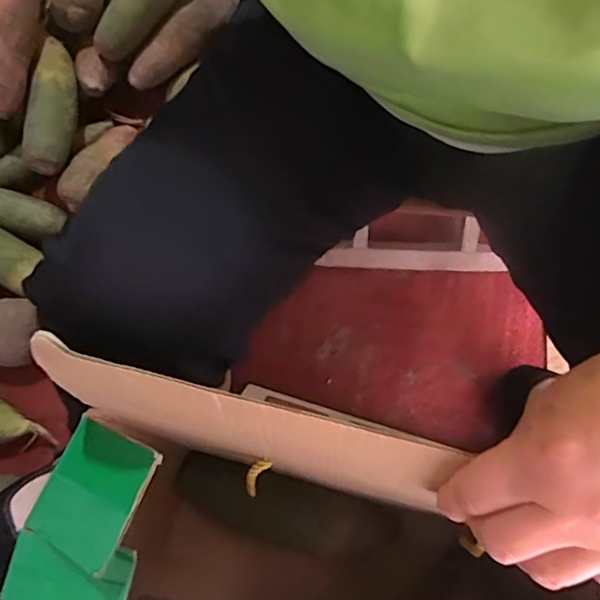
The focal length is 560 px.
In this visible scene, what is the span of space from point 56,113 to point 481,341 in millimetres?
618

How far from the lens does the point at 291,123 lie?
378 mm

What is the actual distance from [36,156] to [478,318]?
0.598 m

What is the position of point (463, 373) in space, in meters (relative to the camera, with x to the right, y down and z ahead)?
(0.205, 0.092, 0.685)

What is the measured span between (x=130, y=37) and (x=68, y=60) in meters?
0.089

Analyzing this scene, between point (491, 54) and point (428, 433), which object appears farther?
point (428, 433)

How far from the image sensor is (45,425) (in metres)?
0.696

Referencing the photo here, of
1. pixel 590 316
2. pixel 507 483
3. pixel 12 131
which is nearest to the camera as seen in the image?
pixel 507 483

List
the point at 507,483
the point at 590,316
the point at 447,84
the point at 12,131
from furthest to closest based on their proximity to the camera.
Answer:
the point at 12,131 → the point at 590,316 → the point at 447,84 → the point at 507,483

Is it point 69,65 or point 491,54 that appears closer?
point 491,54

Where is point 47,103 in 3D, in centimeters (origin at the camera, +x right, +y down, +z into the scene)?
(-32.1, -25.1, 74.6)

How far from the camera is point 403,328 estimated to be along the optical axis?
0.709 metres

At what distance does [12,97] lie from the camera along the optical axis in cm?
73.2

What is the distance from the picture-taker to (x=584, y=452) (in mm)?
186

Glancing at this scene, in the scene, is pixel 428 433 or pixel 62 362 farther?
pixel 428 433

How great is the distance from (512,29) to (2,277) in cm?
65.9

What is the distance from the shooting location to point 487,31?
26.0cm

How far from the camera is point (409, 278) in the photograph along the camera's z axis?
727mm

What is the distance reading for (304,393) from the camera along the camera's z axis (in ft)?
2.270

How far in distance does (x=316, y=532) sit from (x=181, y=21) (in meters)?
0.664

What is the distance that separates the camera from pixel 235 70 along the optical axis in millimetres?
368

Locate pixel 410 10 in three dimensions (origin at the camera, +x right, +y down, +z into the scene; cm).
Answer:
(5.3, -13.7, 26.5)

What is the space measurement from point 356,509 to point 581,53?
37.7cm
